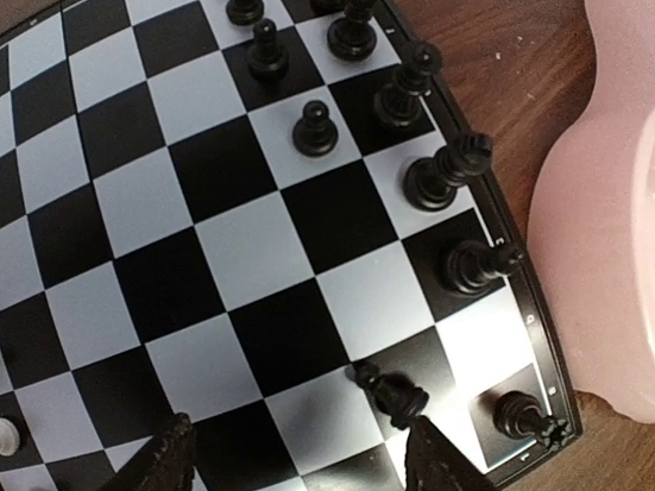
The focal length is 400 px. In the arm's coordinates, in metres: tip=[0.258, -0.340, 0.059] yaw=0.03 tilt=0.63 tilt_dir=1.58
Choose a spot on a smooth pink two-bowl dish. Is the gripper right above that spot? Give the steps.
Smooth pink two-bowl dish: at (597, 241)
Where the gripper would land: (300, 408)
Offset right in the image ≈ 0.106 m
Offset up in the image ≈ 0.053 m
Image right, in the arm's axes = (cos(yaw), sin(yaw)) = (cos(0.03), sin(0.03)) = (1.000, 0.030)
Image up, in the arm's axes = (-sin(yaw), cos(yaw)) = (-0.030, 1.000)
Move = offset right × image right + offset up × image up = 0.106 × (1.000, 0.030) + 0.053 × (-0.030, 1.000) = (0.104, 0.056) m
New position = tip + move = (0.258, -0.340) + (0.104, 0.056) = (0.362, -0.284) m
Length of the move = √(0.104² + 0.056²) = 0.118 m
Lined up (within 0.02 m)? 0.118 ≥ 0.02, so no
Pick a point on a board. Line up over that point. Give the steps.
Board: at (158, 262)
Where the gripper would land: (300, 408)
Offset right in the image ≈ -0.050 m
Offset up in the image ≈ 0.048 m
Image right, in the arm's axes = (cos(yaw), sin(yaw)) = (cos(0.03), sin(0.03)) = (1.000, 0.030)
Image up, in the arm's axes = (-sin(yaw), cos(yaw)) = (-0.030, 1.000)
Move = offset right × image right + offset up × image up = -0.050 × (1.000, 0.030) + 0.048 × (-0.030, 1.000) = (-0.051, 0.046) m
New position = tip + move = (0.258, -0.340) + (-0.051, 0.046) = (0.207, -0.294) m
Length of the move = √((-0.051)² + 0.046²) = 0.069 m
Already lined up (within 0.02 m)? 0.069 ≥ 0.02, so no
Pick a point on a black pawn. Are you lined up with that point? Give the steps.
Black pawn: at (314, 134)
Where the gripper would land: (300, 408)
Offset right in the image ≈ 0.004 m
Offset up in the image ≈ 0.089 m
Image right, in the arm's axes = (cos(yaw), sin(yaw)) = (cos(0.03), sin(0.03)) = (1.000, 0.030)
Image up, in the arm's axes = (-sin(yaw), cos(yaw)) = (-0.030, 1.000)
Move = offset right × image right + offset up × image up = 0.004 × (1.000, 0.030) + 0.089 × (-0.030, 1.000) = (0.001, 0.089) m
New position = tip + move = (0.258, -0.340) + (0.001, 0.089) = (0.259, -0.251) m
Length of the move = √(0.001² + 0.089²) = 0.089 m
Lined up (within 0.02 m)? 0.089 ≥ 0.02, so no
